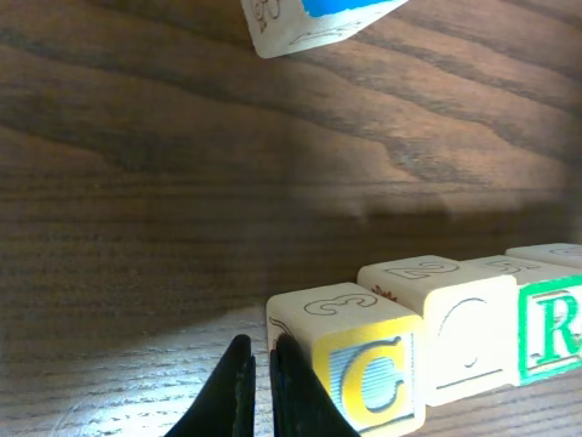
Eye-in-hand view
depth reading for point (563, 413): 17 centimetres
point (347, 37) compared to point (223, 367), nearer: point (223, 367)
which farther point (421, 149) vs point (83, 174): point (421, 149)
